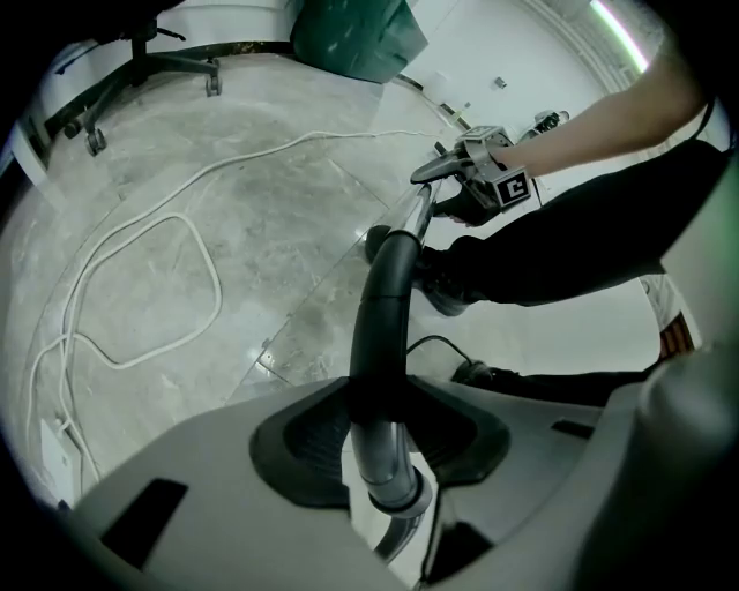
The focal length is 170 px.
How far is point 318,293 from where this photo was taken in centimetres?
26.2

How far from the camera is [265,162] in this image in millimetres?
271

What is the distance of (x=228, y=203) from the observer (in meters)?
0.221

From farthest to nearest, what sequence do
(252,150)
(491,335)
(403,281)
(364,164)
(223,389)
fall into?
(491,335), (364,164), (252,150), (223,389), (403,281)

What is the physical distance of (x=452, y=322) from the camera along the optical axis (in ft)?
1.286

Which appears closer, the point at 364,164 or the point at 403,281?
the point at 403,281

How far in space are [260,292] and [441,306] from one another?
0.343 meters

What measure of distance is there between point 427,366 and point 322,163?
503 millimetres

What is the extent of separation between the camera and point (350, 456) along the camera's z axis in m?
0.202

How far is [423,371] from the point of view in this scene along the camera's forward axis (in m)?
0.321

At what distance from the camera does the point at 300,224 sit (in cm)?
27.8

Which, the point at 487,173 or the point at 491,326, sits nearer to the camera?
the point at 487,173

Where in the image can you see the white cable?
(151, 278)

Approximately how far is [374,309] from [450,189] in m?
0.758

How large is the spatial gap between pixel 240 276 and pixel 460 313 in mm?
440

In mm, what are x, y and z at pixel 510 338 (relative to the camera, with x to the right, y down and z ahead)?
(516, 167, 545)

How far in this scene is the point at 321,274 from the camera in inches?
10.73

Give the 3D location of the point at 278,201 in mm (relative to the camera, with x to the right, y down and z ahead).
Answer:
(-167, -166, 267)
